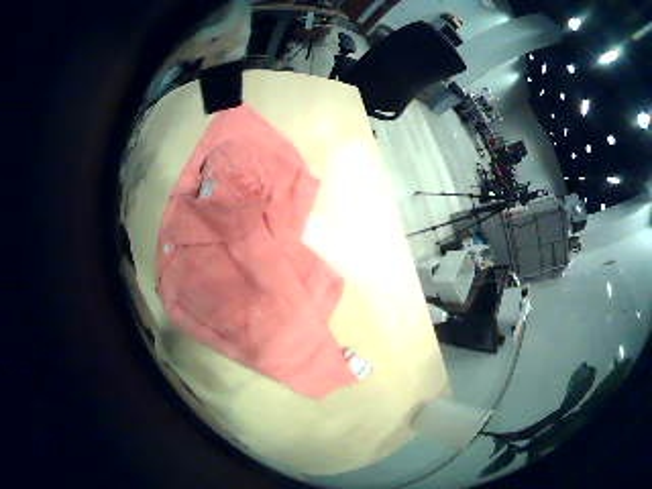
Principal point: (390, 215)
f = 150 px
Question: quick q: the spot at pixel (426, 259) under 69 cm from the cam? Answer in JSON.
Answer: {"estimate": false}

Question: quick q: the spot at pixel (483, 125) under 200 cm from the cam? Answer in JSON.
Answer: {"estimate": false}

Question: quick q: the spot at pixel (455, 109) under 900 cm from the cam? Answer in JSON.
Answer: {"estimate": true}

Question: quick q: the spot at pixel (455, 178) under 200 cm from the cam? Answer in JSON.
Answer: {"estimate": false}

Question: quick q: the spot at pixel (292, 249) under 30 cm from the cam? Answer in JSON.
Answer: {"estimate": true}

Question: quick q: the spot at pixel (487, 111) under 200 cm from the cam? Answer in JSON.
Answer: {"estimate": false}

